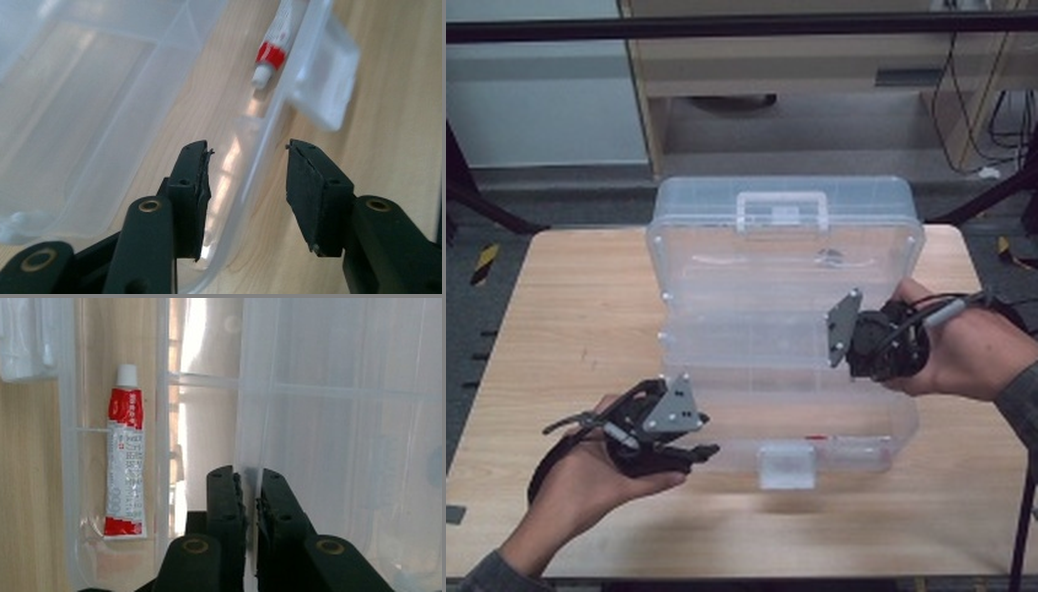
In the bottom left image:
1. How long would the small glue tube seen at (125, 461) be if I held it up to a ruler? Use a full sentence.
The true length of the small glue tube seen at (125, 461), not its pixel size, is 11.8 centimetres.
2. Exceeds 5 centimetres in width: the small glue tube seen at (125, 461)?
no
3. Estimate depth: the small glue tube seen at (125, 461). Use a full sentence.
The camera's distance to the small glue tube seen at (125, 461) comes out to 22.3 centimetres.
